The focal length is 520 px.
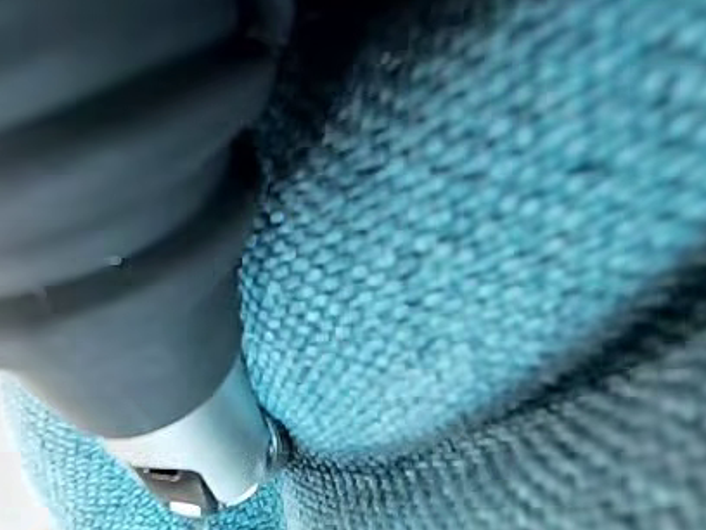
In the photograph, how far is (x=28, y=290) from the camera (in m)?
0.041

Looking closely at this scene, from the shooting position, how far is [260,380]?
6.2 cm

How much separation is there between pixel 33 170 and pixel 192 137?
12mm

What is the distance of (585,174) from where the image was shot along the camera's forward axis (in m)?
0.045

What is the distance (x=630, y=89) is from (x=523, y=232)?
1.3 centimetres

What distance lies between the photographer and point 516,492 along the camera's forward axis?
49mm

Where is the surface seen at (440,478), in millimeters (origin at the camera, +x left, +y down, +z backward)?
(-9, 22, -54)

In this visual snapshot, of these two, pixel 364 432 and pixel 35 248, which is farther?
pixel 364 432

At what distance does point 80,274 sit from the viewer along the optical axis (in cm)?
4.2

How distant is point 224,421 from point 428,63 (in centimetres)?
4.3

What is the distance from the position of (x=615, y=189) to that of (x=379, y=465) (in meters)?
0.036

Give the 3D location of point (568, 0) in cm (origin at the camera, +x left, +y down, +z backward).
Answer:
(-1.7, -2.1, -4.5)

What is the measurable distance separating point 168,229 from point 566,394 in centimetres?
3.8

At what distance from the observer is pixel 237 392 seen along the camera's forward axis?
0.059m

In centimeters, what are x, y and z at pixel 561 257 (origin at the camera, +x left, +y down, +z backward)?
(-1.7, -0.1, -4.7)

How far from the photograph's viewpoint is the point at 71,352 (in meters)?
0.044

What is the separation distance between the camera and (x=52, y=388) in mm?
47

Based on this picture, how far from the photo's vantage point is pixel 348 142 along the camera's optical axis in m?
0.052
